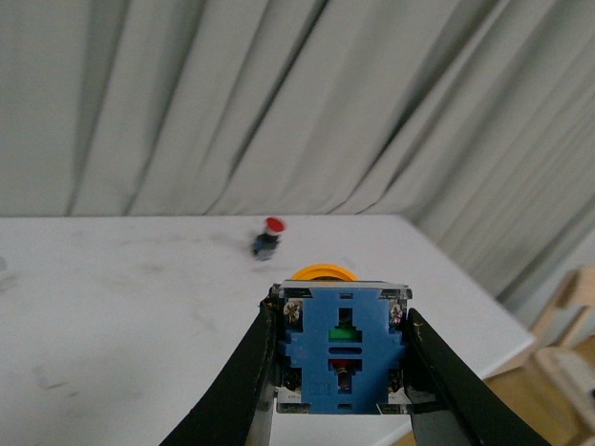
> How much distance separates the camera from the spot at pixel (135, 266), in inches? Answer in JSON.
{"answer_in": 22}
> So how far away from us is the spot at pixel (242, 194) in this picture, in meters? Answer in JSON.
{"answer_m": 0.72}
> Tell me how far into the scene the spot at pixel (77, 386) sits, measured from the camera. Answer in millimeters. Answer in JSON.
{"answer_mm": 392}
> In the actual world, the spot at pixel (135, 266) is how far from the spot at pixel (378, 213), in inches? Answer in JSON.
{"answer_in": 26}
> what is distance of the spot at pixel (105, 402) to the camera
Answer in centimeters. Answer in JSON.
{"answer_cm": 39}
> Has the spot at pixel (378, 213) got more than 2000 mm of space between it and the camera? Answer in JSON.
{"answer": false}
